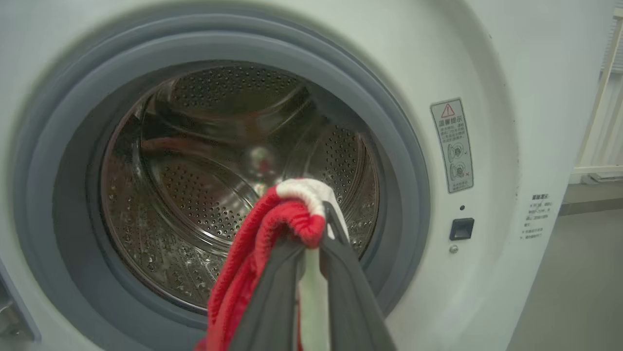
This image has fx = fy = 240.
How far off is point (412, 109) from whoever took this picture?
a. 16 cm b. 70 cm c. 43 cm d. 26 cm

a

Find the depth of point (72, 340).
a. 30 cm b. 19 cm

b

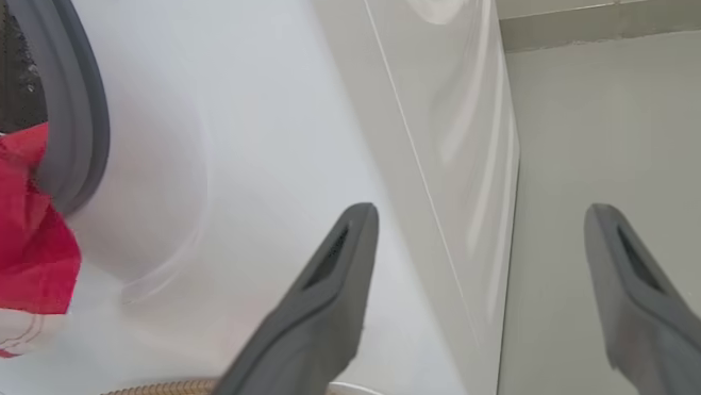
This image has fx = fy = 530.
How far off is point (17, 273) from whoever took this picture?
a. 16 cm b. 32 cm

b

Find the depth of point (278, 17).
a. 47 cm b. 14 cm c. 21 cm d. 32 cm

c

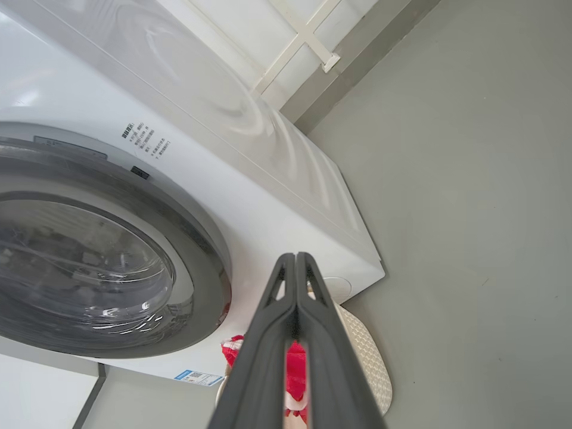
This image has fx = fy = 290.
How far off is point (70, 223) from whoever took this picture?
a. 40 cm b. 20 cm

a

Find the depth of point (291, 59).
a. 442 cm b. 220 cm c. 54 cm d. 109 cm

d

